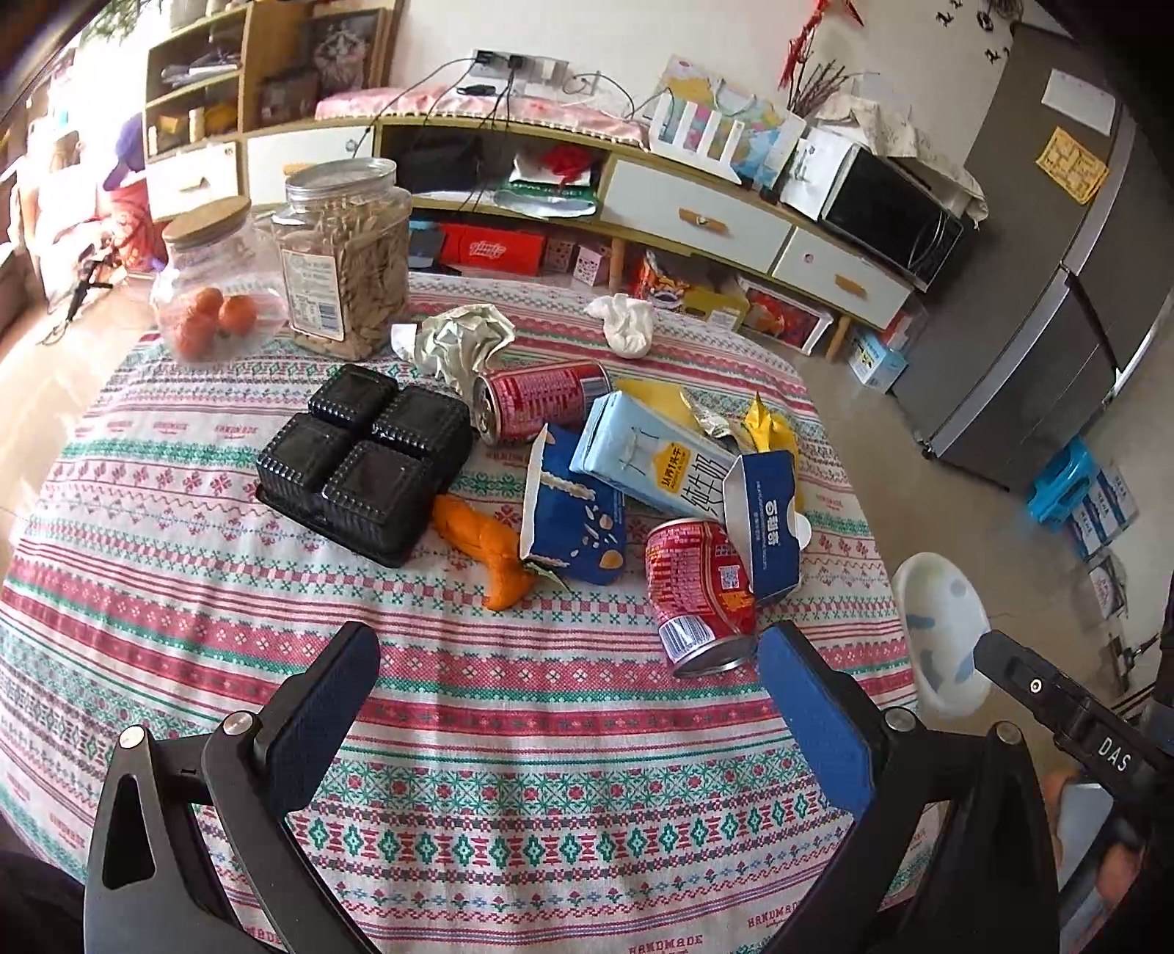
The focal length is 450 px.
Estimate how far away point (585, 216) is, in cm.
91.8
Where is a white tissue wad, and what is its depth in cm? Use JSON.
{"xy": [628, 327], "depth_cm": 39.8}
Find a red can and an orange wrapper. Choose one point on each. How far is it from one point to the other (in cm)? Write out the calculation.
Red can: at (701, 591), depth ≈ 24.7 cm
Orange wrapper: at (489, 544), depth ≈ 23.8 cm
Gap in the image plane ≈ 12.2 cm
Depth gap = 24.7 - 23.8 = 0.9 cm
Distance = √(gap in the image plane² + depth gap²) = √(12.2² + 0.9²) = 12.2 cm
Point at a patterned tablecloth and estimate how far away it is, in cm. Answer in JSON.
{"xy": [514, 734], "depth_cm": 20.2}
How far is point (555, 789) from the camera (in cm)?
18.8
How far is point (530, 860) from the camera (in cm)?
16.2
